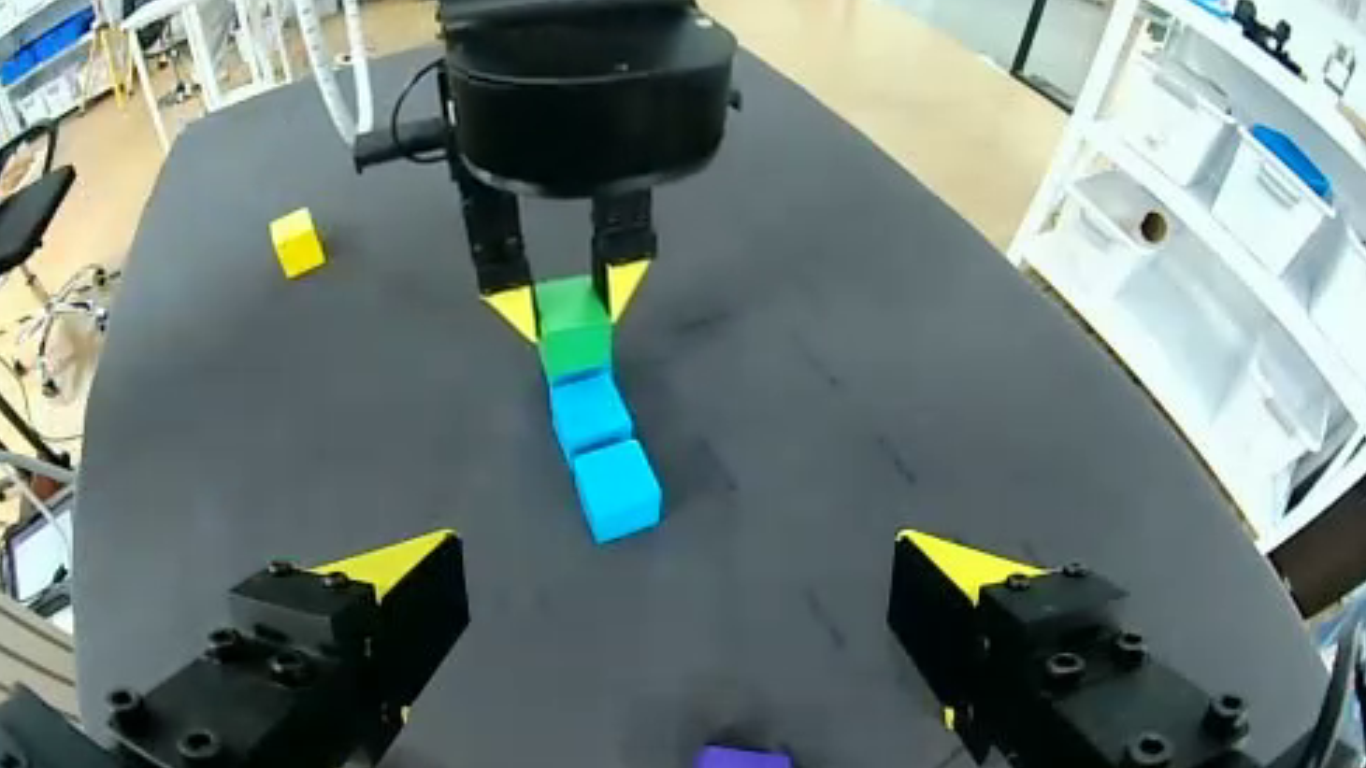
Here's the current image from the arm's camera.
Excluding the object nearer the right edge of the view, which one remains, the green cube @ 573,318 or the yellow cube @ 293,234?
A. the yellow cube B. the green cube
A.
Would you be wrong to say the yellow cube @ 293,234 is in neither the centre nor the left of the picture?
A. no B. yes
B.
